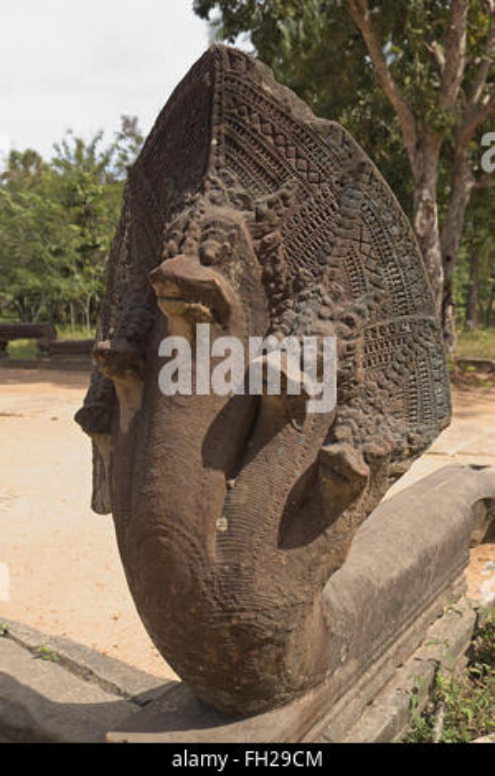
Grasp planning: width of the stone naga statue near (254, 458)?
77.1 cm
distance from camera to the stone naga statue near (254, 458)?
209.5 cm
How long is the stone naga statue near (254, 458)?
140.0 cm
